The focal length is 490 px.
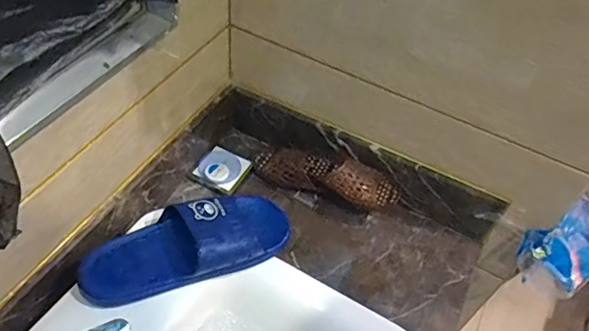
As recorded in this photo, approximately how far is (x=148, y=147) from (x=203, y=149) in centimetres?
18.6

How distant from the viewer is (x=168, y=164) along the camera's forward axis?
0.810 meters

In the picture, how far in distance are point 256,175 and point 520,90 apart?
46.6 cm

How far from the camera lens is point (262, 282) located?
673mm

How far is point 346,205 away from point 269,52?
0.970ft

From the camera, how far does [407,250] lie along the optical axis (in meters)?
0.839

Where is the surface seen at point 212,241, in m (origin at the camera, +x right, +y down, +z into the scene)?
(-0.102, 0.095, 0.613)

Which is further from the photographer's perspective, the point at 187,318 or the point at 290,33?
the point at 290,33

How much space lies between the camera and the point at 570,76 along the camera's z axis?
607 mm

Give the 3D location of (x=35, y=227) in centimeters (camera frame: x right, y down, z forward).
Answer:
(-31.4, 7.5, 59.7)

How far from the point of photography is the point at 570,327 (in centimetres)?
156.2

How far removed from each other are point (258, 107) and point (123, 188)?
0.982 feet

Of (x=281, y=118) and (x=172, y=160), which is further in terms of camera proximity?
(x=281, y=118)

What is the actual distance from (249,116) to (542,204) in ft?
1.707

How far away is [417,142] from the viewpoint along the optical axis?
0.797 metres

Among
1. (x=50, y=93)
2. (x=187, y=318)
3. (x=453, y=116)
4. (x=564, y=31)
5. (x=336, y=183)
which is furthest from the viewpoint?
(x=336, y=183)

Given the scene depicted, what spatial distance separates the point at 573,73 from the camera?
1.981 ft

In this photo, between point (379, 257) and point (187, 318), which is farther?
point (379, 257)

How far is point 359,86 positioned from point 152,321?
45.8 centimetres

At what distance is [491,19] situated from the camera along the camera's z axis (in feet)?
1.980

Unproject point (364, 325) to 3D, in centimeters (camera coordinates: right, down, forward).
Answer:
(9.2, 21.0, 64.8)

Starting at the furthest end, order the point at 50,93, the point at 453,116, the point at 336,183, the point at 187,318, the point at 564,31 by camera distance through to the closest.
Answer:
the point at 336,183 → the point at 453,116 → the point at 187,318 → the point at 564,31 → the point at 50,93

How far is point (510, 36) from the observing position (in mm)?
606
